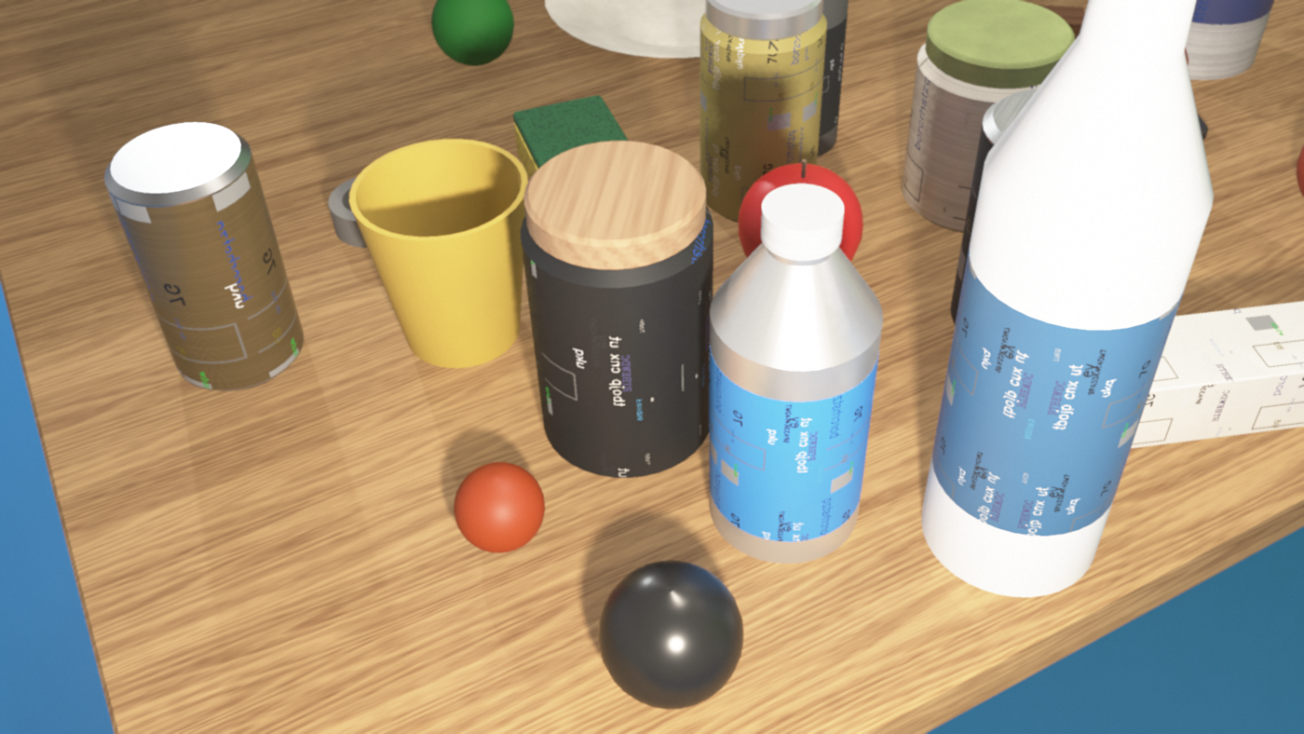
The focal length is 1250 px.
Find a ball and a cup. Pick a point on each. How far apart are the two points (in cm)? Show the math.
Ball: pixel (671, 634), depth ≈ 45.9 cm
Cup: pixel (454, 274), depth ≈ 59.2 cm
Difference across the image ≈ 17.4 cm
Depth difference = 59.2 − 45.9 = 13.3 cm
Straight-line distance = √(difference across the image² + depth difference²) = √(17.4² + 13.3²) = 21.9 cm
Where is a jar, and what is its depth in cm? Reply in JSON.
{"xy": [962, 88], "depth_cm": 65.7}
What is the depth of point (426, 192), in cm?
64.7
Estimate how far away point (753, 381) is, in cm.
47.9
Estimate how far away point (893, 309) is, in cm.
66.9
